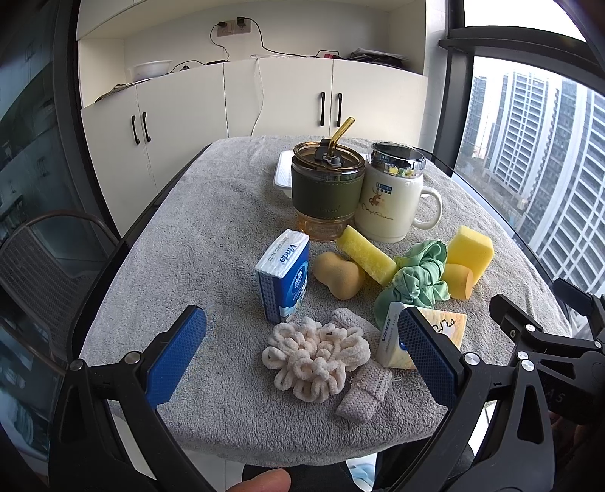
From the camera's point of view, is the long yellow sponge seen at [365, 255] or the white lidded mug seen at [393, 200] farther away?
The white lidded mug, by depth.
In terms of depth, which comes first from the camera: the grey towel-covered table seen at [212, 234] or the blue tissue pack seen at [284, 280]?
It looks like the blue tissue pack is nearer.
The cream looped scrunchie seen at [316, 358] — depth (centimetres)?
Roughly 16.0 centimetres from the viewpoint.
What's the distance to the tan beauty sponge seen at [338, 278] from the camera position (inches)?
Its depth is about 8.6 inches.
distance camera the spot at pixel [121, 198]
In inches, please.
35.7 inches.
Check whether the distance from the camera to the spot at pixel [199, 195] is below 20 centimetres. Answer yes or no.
No.
